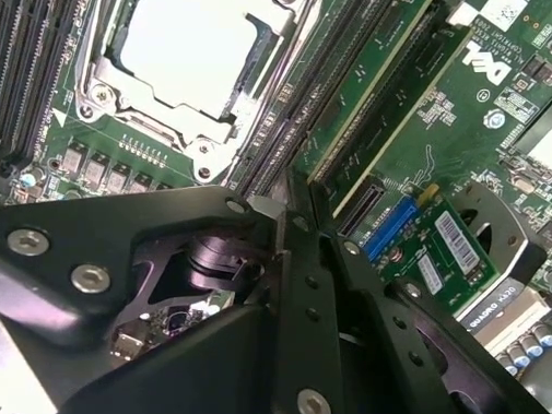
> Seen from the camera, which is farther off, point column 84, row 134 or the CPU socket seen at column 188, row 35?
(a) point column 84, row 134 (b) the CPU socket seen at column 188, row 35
(a)
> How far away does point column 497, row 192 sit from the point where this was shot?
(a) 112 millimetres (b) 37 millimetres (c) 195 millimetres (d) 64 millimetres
(c)
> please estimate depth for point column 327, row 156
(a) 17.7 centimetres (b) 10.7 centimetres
(a)
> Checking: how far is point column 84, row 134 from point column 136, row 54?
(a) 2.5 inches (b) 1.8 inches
(b)
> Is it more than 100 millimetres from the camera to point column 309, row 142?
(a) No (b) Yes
(b)
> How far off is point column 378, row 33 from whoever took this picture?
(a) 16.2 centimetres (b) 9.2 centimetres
(a)
